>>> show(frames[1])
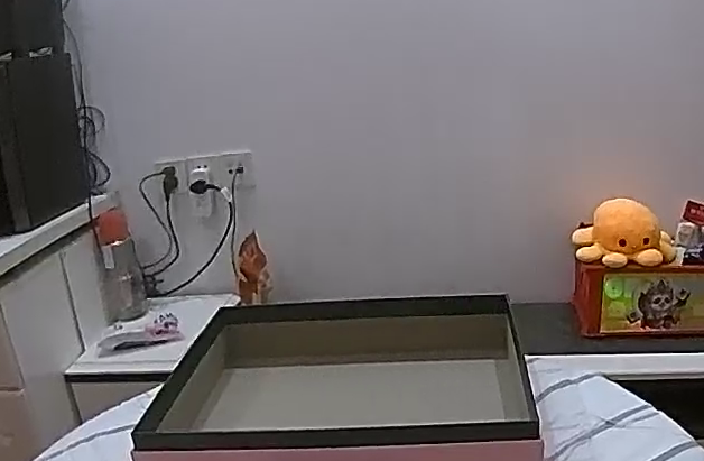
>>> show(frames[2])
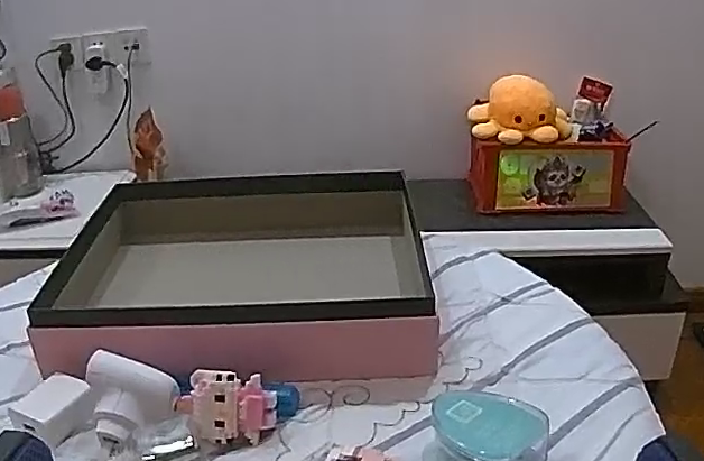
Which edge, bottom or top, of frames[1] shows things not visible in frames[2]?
Top

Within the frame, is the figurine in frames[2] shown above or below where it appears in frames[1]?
Above

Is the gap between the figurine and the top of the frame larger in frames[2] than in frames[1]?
No

